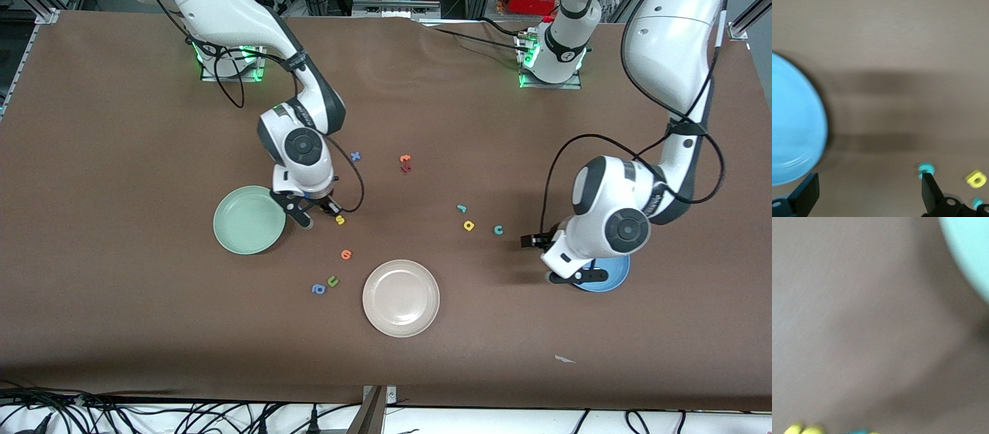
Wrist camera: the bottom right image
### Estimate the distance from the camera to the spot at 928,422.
21.3 cm.

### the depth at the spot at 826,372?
21.0 cm.

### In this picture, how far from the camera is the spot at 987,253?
19.4 cm.

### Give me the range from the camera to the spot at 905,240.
20.4 cm.

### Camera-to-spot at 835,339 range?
20.9 cm.

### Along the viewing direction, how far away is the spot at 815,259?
20.5 cm.

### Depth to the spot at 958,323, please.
20.8 cm.

